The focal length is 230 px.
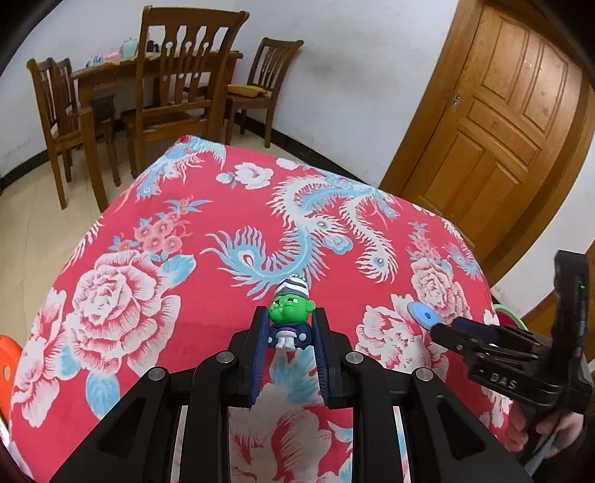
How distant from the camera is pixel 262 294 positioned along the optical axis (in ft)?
0.63

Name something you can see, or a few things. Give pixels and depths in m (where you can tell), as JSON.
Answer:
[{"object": "yellow cushion", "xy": [247, 89], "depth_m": 1.277}, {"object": "wooden dining table", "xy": [156, 71]}, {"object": "floor", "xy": [34, 219]}, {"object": "panelled wooden door", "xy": [497, 123]}, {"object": "white wall", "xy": [353, 74], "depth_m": 1.076}]

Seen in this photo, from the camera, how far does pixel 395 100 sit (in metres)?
1.00

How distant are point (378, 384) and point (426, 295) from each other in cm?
22.5

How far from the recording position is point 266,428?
120mm

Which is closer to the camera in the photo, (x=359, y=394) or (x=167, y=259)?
(x=359, y=394)

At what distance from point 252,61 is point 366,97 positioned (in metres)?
1.06

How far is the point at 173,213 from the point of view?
8.95 inches

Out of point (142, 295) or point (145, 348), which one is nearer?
point (145, 348)

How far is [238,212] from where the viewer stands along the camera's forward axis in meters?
0.25

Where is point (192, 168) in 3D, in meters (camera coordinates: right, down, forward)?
(-0.145, -0.124, 0.292)

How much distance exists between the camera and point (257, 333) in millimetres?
96

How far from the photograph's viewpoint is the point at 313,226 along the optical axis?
0.881 feet

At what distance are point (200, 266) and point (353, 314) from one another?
0.475ft

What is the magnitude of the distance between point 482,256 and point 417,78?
1.19 meters

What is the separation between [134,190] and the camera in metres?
0.23

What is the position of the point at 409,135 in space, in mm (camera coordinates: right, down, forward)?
(659, -665, 1041)

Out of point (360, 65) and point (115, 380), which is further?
point (360, 65)
